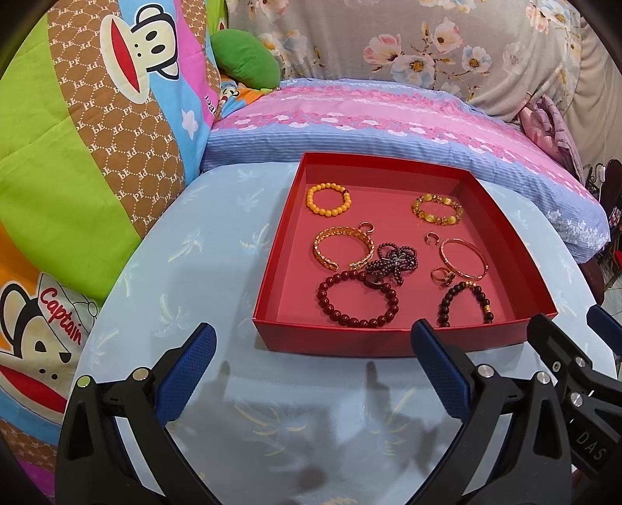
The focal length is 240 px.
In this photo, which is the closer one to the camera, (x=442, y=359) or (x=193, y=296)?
(x=442, y=359)

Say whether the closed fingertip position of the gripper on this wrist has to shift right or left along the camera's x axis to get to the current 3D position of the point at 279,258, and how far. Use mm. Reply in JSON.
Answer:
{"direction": "left", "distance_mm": 25}

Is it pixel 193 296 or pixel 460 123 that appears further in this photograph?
pixel 460 123

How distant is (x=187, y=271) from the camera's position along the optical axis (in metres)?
0.222

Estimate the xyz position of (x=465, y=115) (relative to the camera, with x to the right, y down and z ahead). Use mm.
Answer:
(613, -544, 684)

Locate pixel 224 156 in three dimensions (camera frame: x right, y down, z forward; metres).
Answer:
(-0.173, -0.192, 0.432)

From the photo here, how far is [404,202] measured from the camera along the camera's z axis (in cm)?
29.4

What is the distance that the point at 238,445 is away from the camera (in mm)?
116

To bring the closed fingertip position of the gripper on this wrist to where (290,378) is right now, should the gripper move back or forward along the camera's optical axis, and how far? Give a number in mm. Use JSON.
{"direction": "forward", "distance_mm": 22}

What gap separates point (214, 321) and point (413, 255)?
196 millimetres

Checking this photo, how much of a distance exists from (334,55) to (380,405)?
1219 mm

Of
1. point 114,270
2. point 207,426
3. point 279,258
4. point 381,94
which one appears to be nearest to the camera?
point 207,426

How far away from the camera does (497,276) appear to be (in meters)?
0.202

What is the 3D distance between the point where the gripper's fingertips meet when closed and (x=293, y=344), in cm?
3.5

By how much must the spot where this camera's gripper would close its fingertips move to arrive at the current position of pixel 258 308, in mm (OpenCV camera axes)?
(-32, -1, 8)

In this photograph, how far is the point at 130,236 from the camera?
0.245 m

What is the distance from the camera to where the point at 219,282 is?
212 millimetres

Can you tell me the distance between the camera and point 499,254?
0.681 feet

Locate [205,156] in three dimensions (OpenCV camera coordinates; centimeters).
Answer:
(-22.1, -20.0, 43.8)

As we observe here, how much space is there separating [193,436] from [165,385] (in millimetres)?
111

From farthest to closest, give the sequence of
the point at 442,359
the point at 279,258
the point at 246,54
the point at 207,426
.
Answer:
the point at 246,54 > the point at 279,258 > the point at 207,426 > the point at 442,359

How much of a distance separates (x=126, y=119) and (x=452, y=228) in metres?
0.449

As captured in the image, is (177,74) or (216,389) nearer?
(216,389)

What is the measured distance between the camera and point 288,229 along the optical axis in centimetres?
22.0

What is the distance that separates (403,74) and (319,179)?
3.294 feet

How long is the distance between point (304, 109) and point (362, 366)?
568 millimetres

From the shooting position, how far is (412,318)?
18.0 cm
